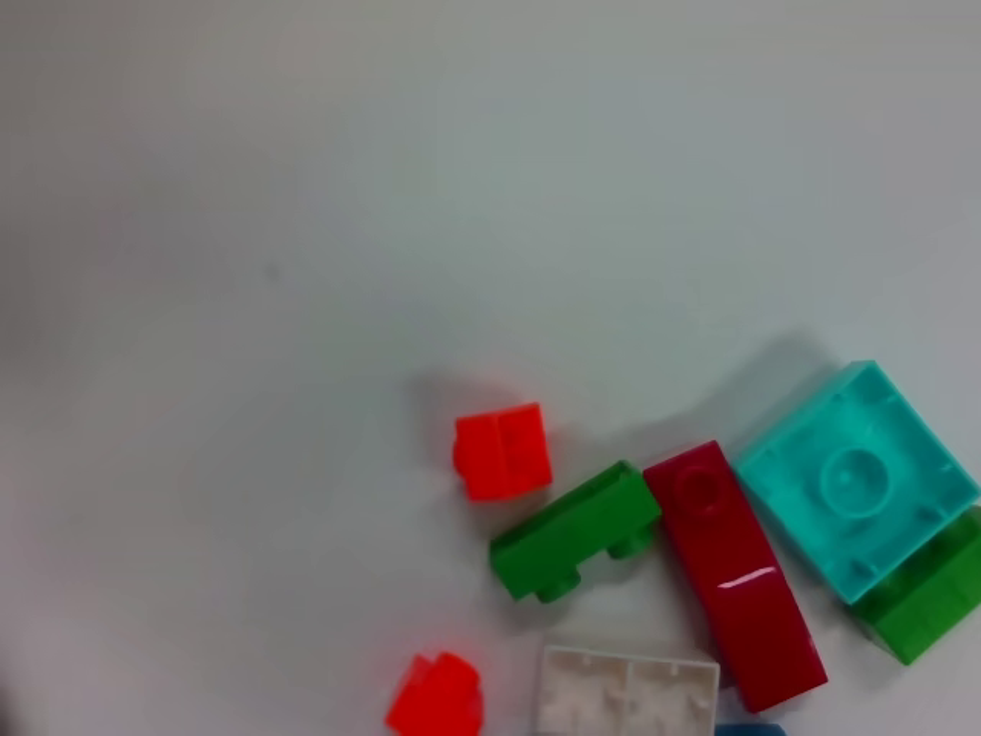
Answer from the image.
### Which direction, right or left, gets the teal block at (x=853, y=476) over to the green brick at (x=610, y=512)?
Left.

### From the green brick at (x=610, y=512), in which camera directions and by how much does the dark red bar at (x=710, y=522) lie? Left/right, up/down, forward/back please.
19 mm to the right, 2 mm down and 4 mm forward.

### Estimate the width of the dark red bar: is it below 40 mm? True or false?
True.

